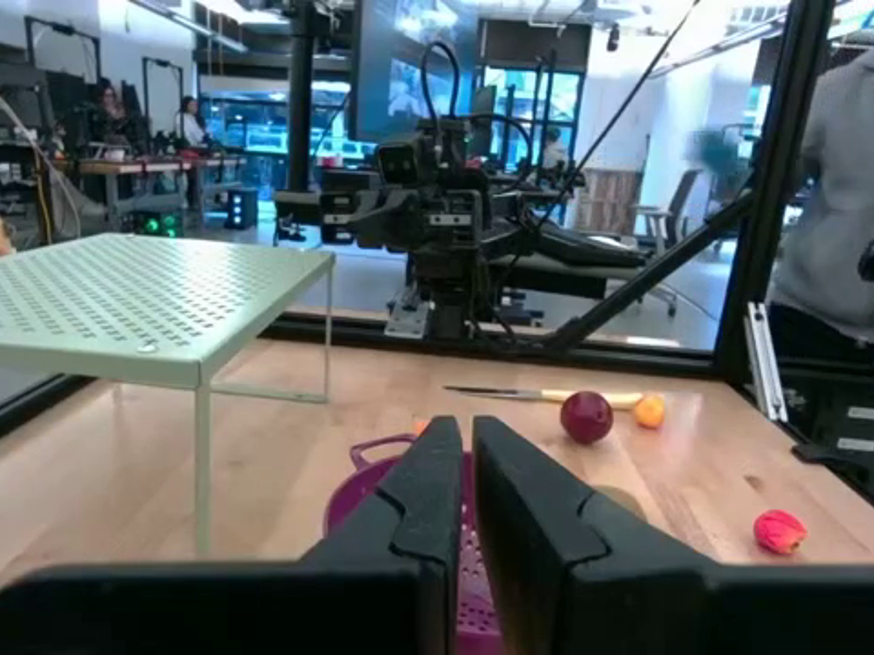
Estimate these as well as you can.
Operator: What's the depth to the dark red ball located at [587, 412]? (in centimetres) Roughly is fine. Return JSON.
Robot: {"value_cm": 54}
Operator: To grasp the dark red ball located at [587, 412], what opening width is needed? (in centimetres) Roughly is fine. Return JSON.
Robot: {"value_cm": 5}
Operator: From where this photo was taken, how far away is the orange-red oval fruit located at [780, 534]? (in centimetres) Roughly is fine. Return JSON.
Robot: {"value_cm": 41}
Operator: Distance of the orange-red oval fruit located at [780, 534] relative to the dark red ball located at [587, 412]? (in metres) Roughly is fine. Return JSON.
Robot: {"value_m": 0.18}
